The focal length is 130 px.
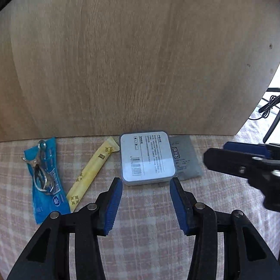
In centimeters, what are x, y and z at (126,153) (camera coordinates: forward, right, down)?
(15.4, -1.6, 1.5)

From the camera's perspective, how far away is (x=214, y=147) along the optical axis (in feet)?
0.689

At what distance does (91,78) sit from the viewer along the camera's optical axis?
4.73 inches

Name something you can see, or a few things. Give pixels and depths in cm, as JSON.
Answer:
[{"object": "upright wooden board", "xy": [127, 65], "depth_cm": 11.5}, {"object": "white flat tin", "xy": [146, 158], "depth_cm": 15.3}, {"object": "grey sachet", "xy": [184, 160], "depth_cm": 18.2}, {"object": "yellow stick packet", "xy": [92, 172], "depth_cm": 15.4}]

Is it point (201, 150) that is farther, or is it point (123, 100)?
point (201, 150)

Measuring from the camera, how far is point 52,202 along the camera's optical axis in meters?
0.125

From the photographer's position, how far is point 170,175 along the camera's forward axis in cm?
14.5

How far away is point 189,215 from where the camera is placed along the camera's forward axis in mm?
67

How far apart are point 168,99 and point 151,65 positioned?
5.0 centimetres

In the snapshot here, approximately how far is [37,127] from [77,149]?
0.072 metres

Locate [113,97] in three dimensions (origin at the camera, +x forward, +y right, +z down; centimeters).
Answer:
(14.3, -3.0, -4.8)

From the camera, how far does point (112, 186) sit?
10.0 cm

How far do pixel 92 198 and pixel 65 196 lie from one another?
3.6 cm

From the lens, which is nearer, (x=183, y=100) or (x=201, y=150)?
(x=183, y=100)

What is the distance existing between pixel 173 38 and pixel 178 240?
234mm

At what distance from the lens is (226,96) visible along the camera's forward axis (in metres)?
0.155

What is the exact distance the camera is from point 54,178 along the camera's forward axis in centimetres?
14.0

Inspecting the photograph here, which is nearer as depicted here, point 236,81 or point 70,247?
point 70,247
